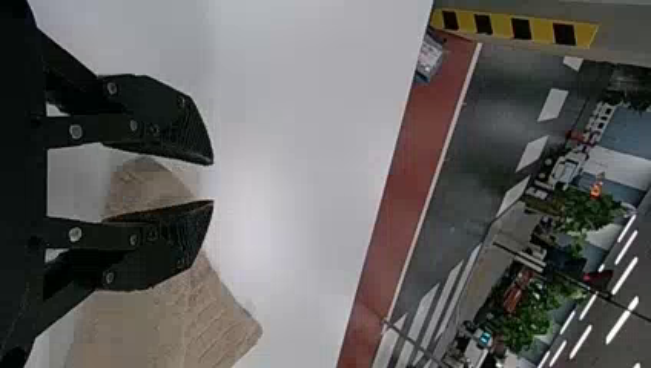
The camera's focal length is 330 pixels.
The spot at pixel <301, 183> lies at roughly 389 mm from the camera.
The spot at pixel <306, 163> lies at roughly 381 mm from the camera.
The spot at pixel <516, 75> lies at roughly 3712 mm from the camera.
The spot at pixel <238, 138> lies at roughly 304 mm from the camera.
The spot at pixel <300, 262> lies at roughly 451 mm from the camera.
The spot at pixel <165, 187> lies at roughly 277 mm from the camera.
